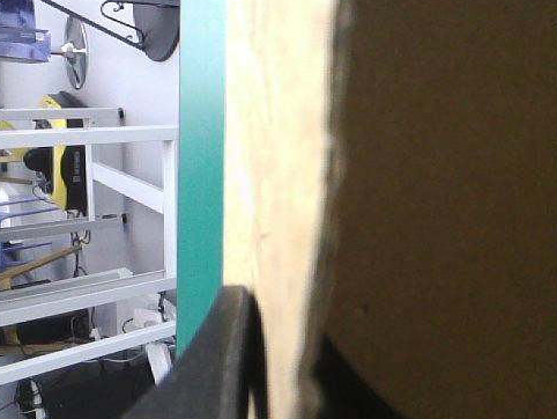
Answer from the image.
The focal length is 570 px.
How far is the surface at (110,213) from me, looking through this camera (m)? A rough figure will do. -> 3.51 m
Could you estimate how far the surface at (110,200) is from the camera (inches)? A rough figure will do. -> 137 in
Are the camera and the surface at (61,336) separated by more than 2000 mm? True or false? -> true
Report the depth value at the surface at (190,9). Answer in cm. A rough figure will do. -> 51 cm
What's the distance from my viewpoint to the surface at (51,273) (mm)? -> 3815 mm
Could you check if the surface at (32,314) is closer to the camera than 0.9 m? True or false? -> false
